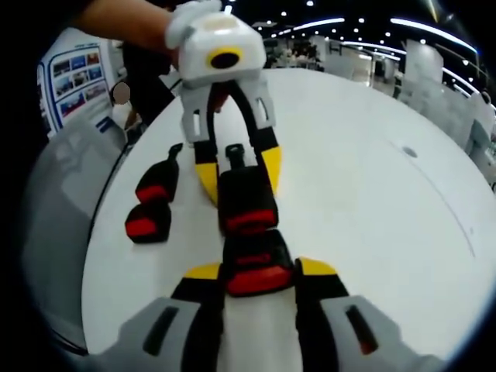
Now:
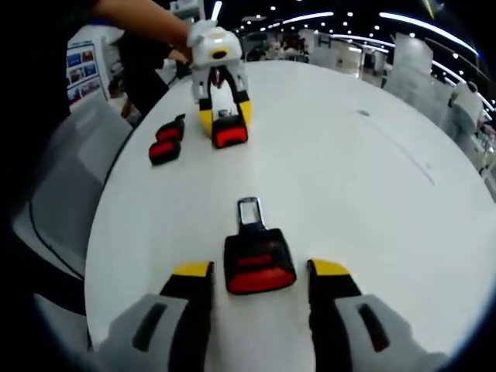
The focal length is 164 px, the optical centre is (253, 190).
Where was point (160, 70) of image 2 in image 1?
[166, 76]
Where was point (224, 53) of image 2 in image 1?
[234, 58]
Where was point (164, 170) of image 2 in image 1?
[150, 258]
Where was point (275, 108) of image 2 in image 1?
[307, 145]
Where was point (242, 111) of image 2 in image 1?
[265, 165]
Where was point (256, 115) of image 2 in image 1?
[283, 159]
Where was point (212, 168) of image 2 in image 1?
hidden
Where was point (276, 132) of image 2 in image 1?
[316, 201]
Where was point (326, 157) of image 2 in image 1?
[385, 253]
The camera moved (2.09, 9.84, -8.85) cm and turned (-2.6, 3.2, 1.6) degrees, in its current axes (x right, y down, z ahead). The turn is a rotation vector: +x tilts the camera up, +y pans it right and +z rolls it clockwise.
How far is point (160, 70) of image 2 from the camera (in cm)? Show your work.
Match in image 1: (166, 76)
Lens distortion: too large to triangulate
Depth by eye ≈ 83.9 cm
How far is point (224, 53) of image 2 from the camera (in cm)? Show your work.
Match in image 1: (234, 58)
Lens distortion: too large to triangulate
Depth by eye ≈ 18.1 cm
